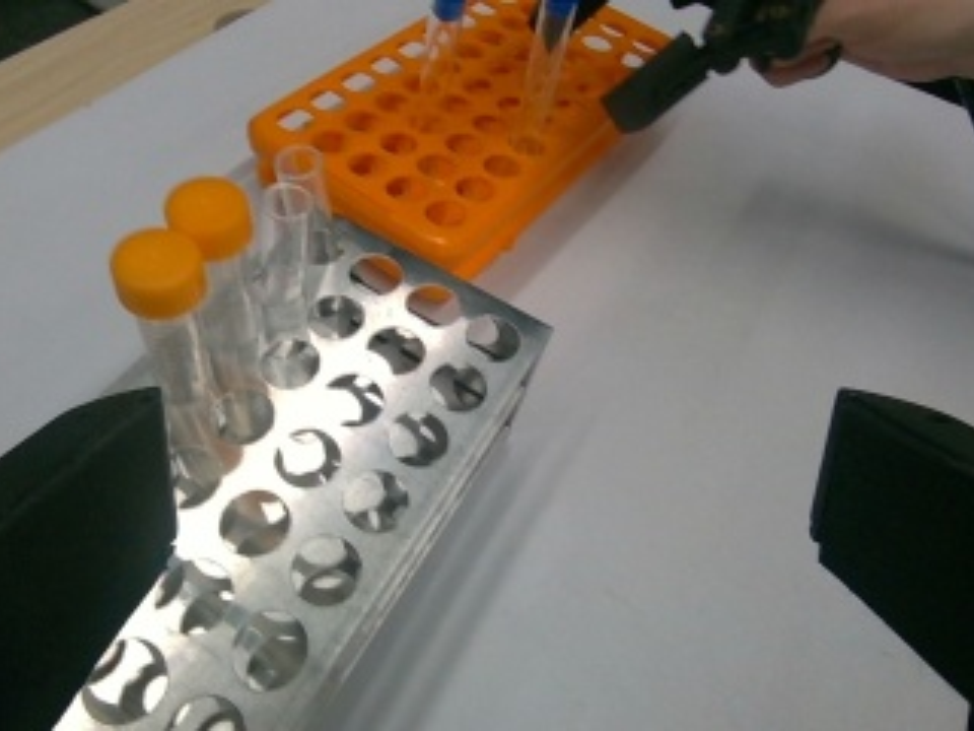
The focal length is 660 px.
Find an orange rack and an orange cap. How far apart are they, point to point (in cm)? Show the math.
Orange rack: at (430, 178), depth ≈ 30.0 cm
Orange cap: at (156, 266), depth ≈ 15.4 cm
Offset in the image plane ≈ 8.9 cm
Depth offset = 30.0 - 15.4 = 14.6 cm
Straight-line distance = √(offset in the image plane² + depth offset²) = √(8.9² + 14.6²) = 17.1 cm
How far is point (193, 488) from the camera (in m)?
0.180
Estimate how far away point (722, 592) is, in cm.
26.0
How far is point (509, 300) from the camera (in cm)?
33.0
